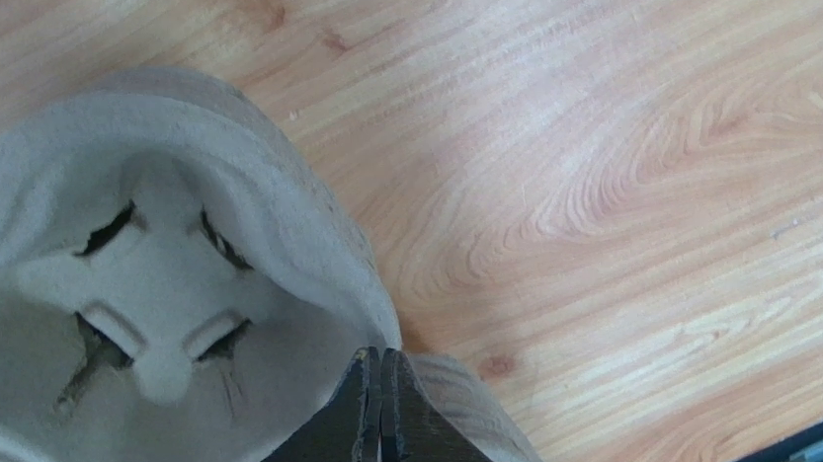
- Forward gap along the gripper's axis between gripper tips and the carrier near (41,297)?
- 0.021 meters
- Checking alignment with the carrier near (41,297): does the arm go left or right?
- left
